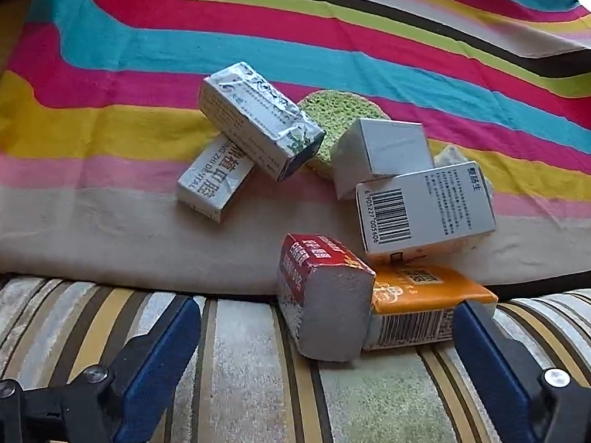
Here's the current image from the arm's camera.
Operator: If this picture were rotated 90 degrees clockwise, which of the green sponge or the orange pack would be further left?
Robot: The orange pack.
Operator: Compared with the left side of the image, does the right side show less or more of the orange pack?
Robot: More.
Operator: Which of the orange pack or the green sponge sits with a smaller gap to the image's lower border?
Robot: The orange pack.
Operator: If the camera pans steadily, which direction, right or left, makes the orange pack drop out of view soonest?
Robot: Left.
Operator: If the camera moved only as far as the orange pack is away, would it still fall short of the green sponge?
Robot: Yes.
